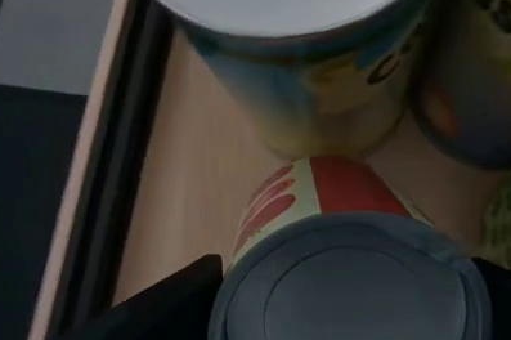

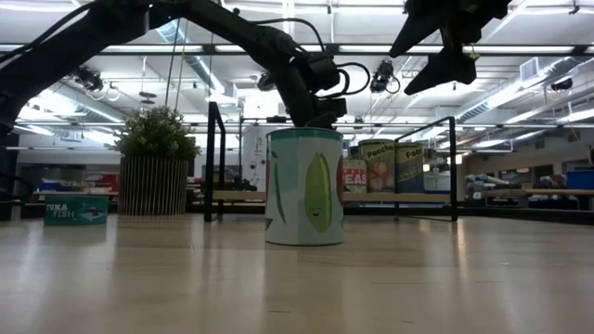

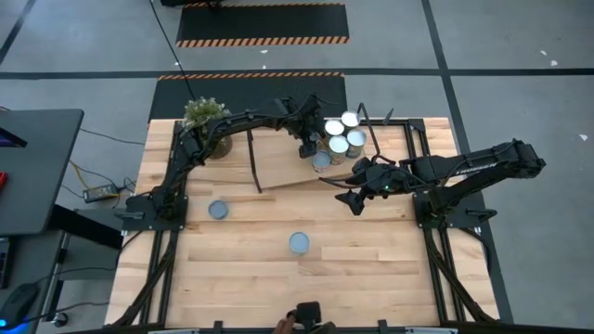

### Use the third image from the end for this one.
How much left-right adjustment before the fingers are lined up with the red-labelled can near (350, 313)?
Left 2 millimetres

